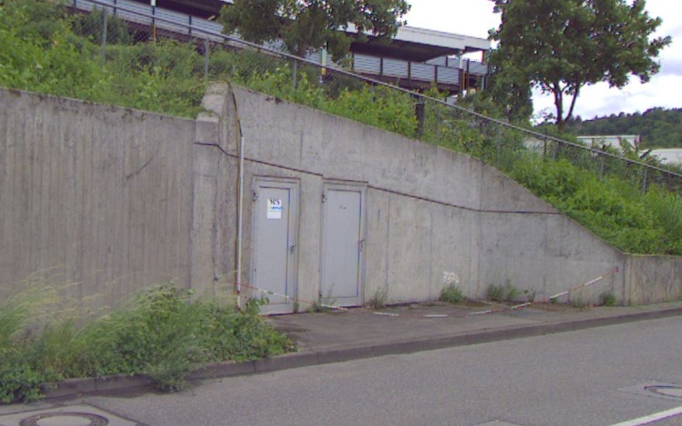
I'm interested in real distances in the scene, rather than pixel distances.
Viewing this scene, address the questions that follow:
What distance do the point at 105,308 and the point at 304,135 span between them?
5.64 metres

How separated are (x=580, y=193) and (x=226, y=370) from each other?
10.8m

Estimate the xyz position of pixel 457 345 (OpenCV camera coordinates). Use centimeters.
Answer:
(148, 169, 1126)

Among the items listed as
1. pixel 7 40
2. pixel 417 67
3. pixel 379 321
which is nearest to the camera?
pixel 7 40

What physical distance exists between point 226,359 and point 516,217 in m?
9.35

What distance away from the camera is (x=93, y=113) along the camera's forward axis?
892 centimetres

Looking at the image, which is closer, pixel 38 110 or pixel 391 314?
pixel 38 110

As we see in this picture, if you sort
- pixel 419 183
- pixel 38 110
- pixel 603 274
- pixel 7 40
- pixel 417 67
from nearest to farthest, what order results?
pixel 38 110
pixel 7 40
pixel 419 183
pixel 603 274
pixel 417 67

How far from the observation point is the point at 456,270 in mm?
16198

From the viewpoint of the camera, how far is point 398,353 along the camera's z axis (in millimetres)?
10284

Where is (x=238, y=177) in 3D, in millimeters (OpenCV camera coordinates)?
(-1497, -496, 11854)

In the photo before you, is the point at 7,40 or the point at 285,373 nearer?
the point at 285,373

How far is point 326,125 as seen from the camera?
13.3 m

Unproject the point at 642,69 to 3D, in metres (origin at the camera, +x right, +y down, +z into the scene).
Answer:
(8.55, -4.00, 26.01)

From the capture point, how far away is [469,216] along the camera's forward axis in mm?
16493

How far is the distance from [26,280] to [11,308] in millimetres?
980

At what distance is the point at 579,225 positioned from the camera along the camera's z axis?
16.8m

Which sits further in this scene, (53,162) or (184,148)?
(184,148)

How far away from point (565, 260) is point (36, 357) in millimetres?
11876

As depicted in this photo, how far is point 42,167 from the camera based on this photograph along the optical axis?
8.47m

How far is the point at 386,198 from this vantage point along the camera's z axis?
1453 centimetres

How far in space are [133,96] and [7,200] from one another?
2463 mm

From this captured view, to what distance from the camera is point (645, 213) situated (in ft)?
64.5
